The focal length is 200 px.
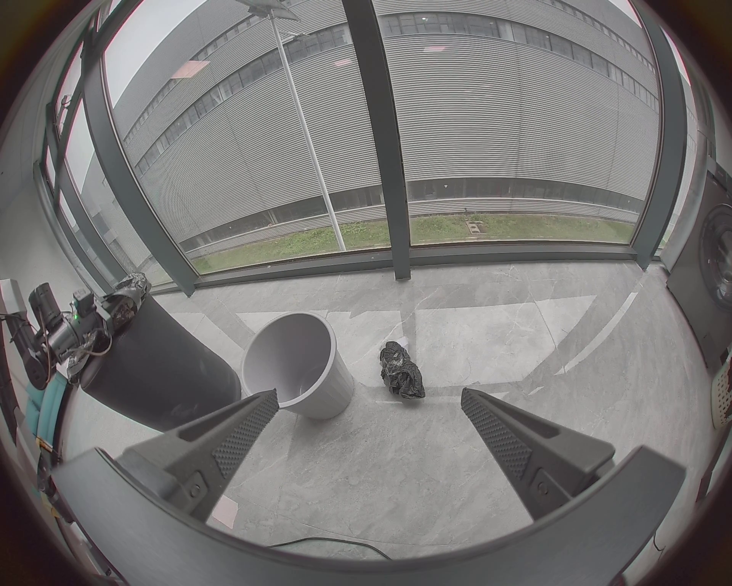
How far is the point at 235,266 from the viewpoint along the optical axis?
1.093m

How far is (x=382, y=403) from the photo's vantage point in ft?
1.617

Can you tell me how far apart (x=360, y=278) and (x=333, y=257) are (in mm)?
195

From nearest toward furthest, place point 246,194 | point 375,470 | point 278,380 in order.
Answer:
point 375,470 → point 278,380 → point 246,194

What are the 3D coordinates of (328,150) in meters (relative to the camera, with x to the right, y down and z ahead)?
(-0.133, -0.508, 0.604)

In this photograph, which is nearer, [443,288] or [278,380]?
[278,380]

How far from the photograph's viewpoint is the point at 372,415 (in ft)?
1.557

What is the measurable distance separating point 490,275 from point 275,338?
0.788 metres

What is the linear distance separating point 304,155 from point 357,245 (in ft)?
1.447

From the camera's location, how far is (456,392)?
1.522 ft

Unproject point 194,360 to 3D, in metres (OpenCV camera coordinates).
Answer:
(-0.466, 0.182, 0.418)

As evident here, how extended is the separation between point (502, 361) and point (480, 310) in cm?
19.1

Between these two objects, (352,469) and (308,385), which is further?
(308,385)

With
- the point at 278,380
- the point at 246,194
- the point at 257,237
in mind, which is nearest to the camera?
the point at 278,380

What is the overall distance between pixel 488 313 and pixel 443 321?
0.531ft

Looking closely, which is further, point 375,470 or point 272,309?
point 272,309

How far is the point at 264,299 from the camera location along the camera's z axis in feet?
2.969

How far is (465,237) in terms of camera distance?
30.75 inches

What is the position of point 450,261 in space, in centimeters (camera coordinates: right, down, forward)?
(35.9, -13.6, 79.1)

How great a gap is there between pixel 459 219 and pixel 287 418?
93.2cm

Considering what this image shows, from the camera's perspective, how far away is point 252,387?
35.8cm

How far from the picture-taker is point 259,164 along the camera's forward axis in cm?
64.5

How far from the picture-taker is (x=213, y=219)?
85.1 centimetres
